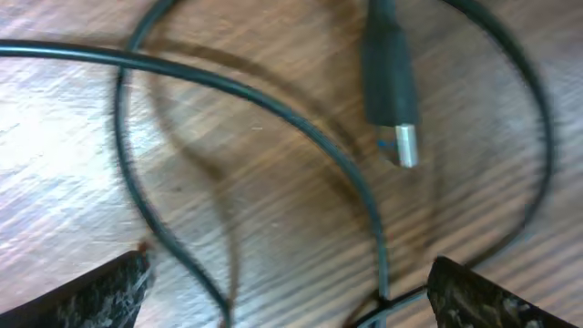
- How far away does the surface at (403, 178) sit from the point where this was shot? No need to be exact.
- 99 millimeters or so.
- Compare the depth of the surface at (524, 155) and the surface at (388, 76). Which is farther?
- The surface at (524, 155).
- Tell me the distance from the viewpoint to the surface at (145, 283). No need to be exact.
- 95 millimeters.
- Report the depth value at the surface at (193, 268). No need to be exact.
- It's 100 millimeters away.
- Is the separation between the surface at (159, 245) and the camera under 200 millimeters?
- yes
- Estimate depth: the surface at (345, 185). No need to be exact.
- I'd say 98 millimeters.
